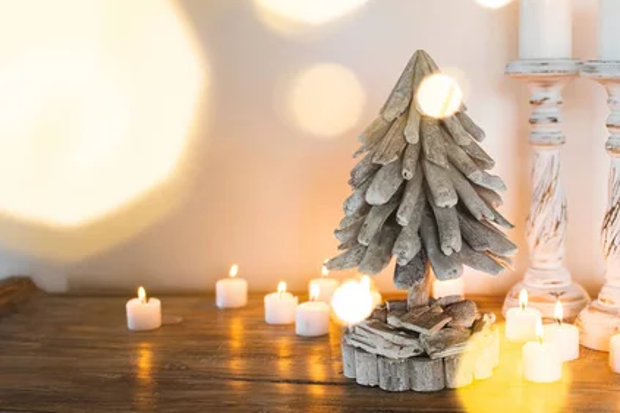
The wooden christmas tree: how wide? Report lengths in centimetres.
Around 15.0 centimeters across.
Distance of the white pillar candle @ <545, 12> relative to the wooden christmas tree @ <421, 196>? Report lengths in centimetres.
Approximately 23.9 centimeters.
